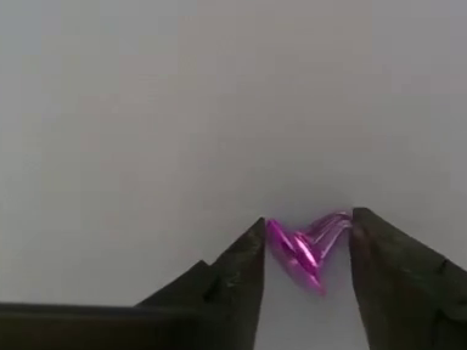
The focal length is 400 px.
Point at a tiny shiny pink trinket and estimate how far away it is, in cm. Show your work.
Pixel: (300, 249)
Opposite edges: (308, 227), (315, 292)
Size in the image = √((315 - 308)² + (292 - 227)²) = 65 px
Real size ≈ 1.7 cm
Distance = focal length × real size / size in the image = 400 × 1.7 / 65 = 10.5 cm
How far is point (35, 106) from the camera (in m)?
0.11
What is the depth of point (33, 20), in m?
0.11
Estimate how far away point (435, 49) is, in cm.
10.8
